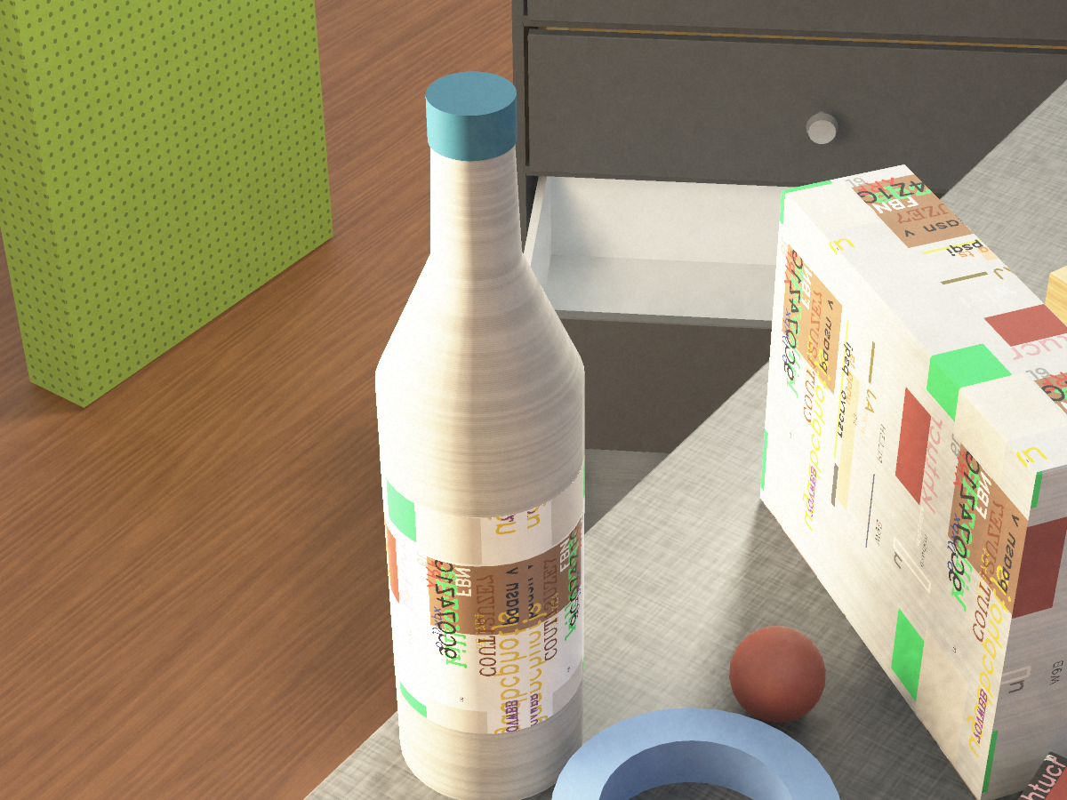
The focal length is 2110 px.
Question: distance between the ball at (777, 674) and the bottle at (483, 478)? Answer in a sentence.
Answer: My estimate is 18.1 centimeters.

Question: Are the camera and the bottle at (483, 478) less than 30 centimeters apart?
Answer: No

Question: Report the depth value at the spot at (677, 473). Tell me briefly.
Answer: Around 101.3 centimeters.

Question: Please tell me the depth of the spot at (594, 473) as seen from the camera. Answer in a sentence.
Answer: It's 229.3 centimeters away.

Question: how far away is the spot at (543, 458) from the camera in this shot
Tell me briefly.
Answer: Roughly 75.0 centimeters from the viewpoint.

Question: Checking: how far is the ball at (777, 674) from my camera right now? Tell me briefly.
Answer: Approximately 85.6 centimeters.

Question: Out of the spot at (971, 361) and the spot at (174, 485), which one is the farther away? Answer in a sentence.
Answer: The spot at (174, 485) lies farther out.

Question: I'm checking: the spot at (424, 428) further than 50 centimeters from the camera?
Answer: Yes

